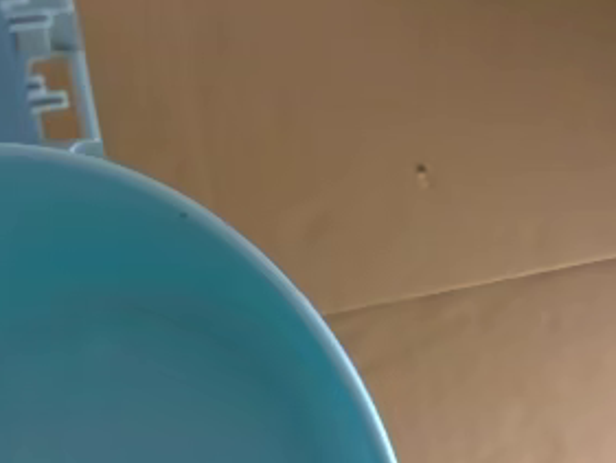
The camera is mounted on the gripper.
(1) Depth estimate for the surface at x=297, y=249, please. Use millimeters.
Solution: 665 millimeters.
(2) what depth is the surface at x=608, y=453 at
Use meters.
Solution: 0.678 meters.
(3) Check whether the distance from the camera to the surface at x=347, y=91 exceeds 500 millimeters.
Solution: Yep.
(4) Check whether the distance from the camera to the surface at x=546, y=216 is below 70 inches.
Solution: Yep.
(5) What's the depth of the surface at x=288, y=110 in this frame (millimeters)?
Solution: 670 millimeters.
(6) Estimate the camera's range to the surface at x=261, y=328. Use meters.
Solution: 0.123 meters.
